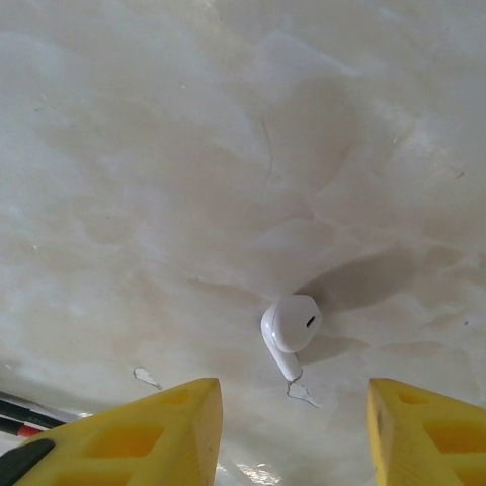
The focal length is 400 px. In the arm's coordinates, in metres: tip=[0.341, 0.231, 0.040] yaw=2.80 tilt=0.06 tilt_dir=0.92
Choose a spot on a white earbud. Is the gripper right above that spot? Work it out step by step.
White earbud: at (292, 326)
Spot straight below the gripper: (298, 340)
Error right in the image ≈ -0.001 m
Error up in the image ≈ 0.004 m
Image right, in the arm's axes = (cos(yaw), sin(yaw)) = (cos(2.80), sin(2.80)) = (-0.942, 0.335)
Image up, in the arm's axes = (-sin(yaw), cos(yaw)) = (-0.335, -0.942)
Move = error right · image right + error up · image up = -0.001 · (-0.942, 0.335) + 0.004 · (-0.335, -0.942) = (0.000, -0.004) m
New position = tip + move = (0.341, 0.231) + (0.000, -0.004) = (0.341, 0.227) m
Distance to move = √(0.000² + (-0.004)²) = 0.004 m
Lined up (within 0.02 m)? 0.004 < 0.02, so yes
